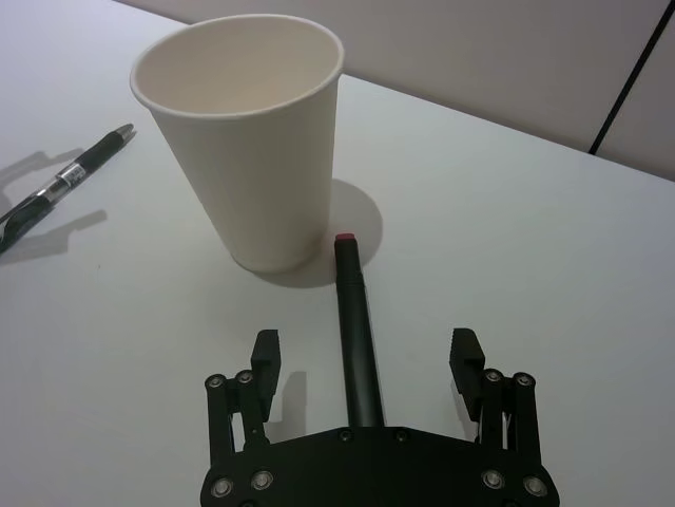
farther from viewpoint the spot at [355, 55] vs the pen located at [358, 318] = The spot at [355, 55].
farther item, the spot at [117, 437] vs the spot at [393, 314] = The spot at [393, 314].
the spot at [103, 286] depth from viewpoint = 24 cm.
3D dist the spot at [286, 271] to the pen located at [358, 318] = 6 cm.
